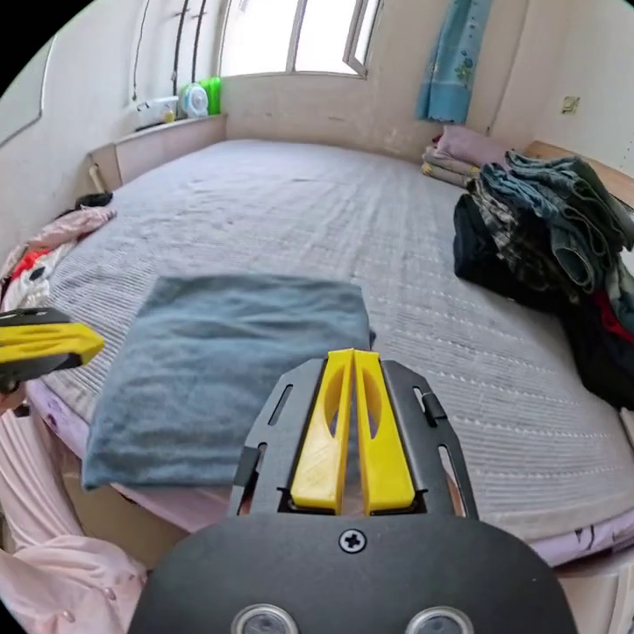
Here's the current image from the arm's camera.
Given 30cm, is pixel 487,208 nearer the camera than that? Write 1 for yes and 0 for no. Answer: 0
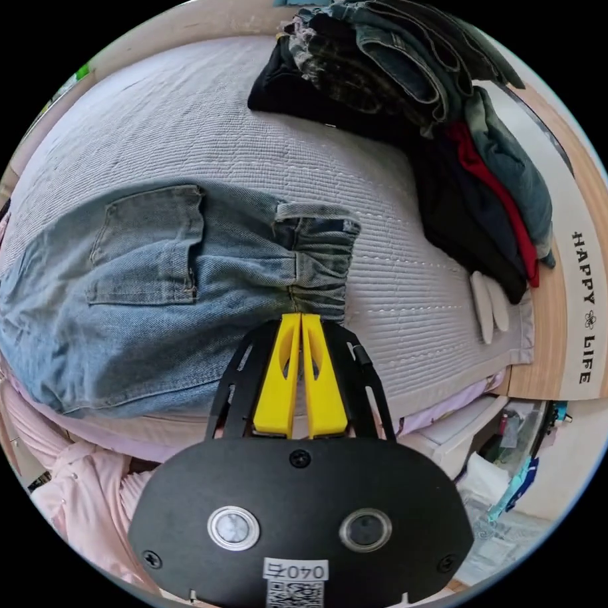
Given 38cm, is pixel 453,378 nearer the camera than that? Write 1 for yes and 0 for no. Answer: 1
